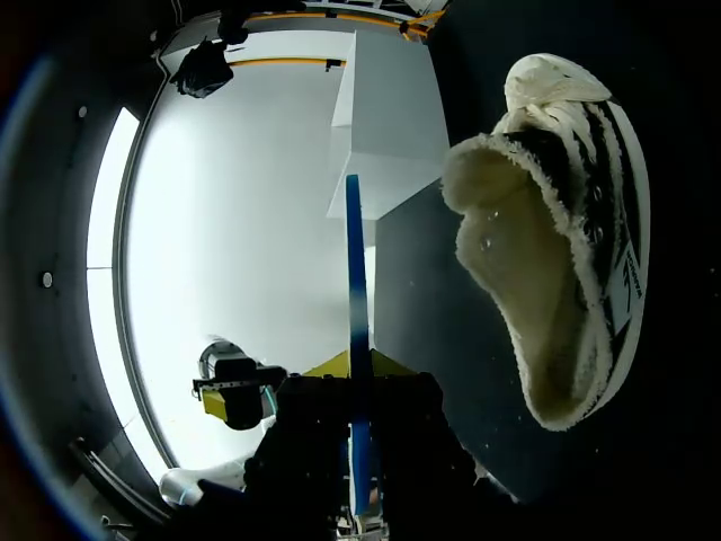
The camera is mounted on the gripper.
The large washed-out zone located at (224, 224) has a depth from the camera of 1.32 metres.
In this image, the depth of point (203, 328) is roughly 1.31 metres.
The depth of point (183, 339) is 1.27 metres.
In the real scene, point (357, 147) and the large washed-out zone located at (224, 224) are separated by 1.38 metres, point to point.
